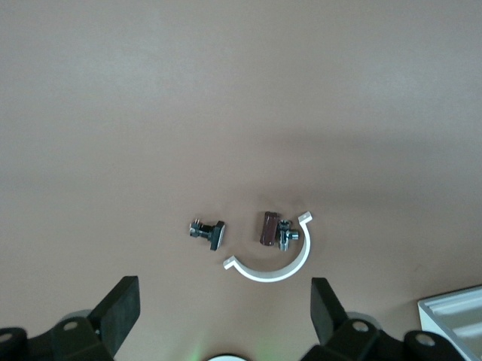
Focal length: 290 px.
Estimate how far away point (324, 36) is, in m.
0.49
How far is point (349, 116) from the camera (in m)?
0.52
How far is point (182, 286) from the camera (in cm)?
61.2
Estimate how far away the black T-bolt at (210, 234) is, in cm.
57.1
